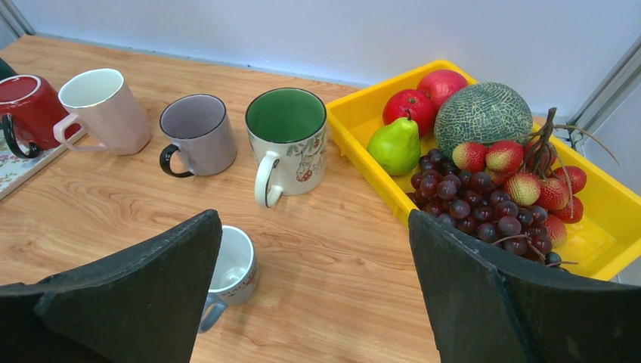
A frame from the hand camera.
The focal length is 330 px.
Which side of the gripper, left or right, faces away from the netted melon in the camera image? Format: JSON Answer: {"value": "left"}
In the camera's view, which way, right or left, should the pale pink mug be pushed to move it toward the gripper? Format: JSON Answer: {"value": "right"}
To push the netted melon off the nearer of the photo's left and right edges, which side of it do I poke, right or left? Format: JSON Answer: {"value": "left"}
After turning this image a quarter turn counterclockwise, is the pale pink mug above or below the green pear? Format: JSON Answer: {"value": "below"}
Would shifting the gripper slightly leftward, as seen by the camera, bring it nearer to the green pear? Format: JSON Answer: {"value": "no"}
